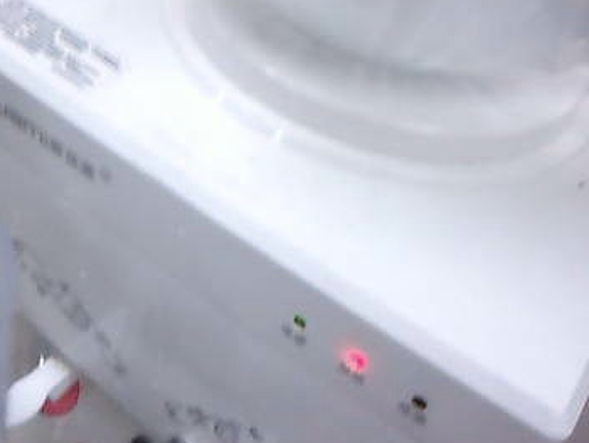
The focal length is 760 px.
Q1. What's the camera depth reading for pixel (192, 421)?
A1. 35cm

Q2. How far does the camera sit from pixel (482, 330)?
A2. 27cm

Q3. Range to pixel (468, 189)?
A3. 31cm

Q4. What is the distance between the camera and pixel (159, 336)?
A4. 33cm

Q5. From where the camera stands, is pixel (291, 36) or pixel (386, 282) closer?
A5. Pixel (386, 282)

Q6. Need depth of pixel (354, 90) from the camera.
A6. 31cm

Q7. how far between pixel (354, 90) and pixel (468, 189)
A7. 6cm

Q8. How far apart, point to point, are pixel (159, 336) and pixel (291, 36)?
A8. 14cm

